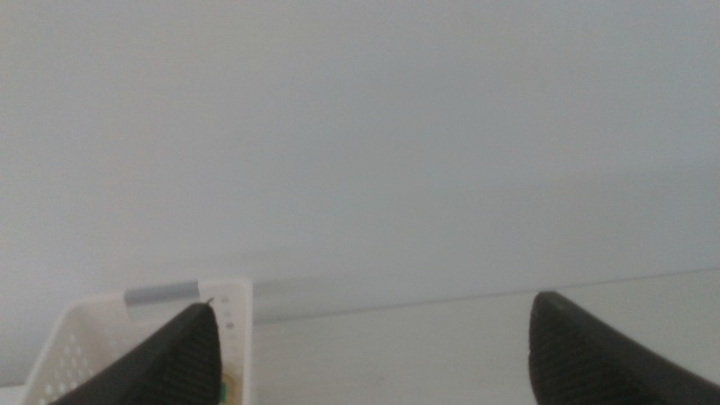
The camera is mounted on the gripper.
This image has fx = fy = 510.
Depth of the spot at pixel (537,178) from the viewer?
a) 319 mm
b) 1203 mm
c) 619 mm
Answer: c
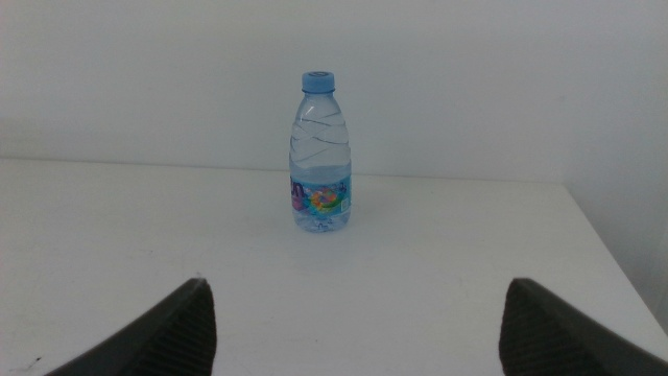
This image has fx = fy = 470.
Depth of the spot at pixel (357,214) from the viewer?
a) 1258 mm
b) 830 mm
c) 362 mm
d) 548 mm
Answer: d
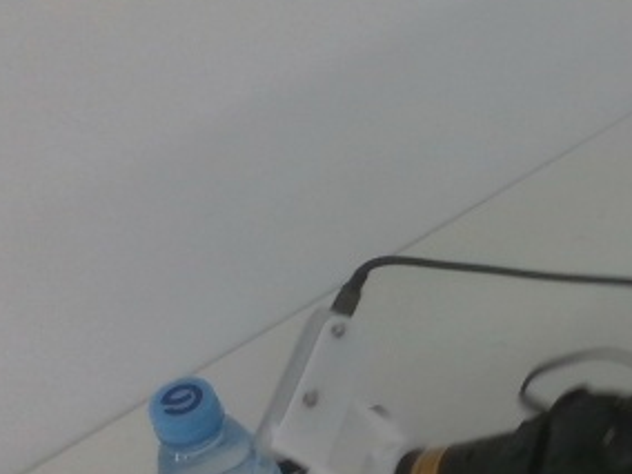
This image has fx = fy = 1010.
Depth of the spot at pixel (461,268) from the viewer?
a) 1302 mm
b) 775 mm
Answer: b
